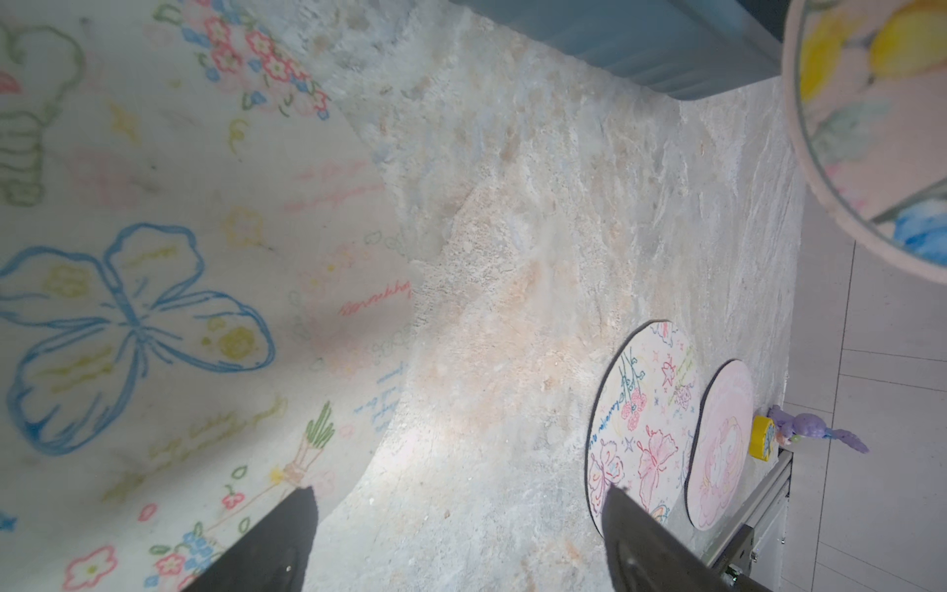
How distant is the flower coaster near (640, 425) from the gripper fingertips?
Around 8.6 inches to the flower coaster near (640, 425).
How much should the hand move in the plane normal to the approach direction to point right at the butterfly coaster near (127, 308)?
Move 3.7 inches left and 1.8 inches up.
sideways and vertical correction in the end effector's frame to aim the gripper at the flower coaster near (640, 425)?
You'd move 5.5 inches right and 4.3 inches down.
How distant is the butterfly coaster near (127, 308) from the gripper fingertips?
Around 4.2 inches to the butterfly coaster near (127, 308).
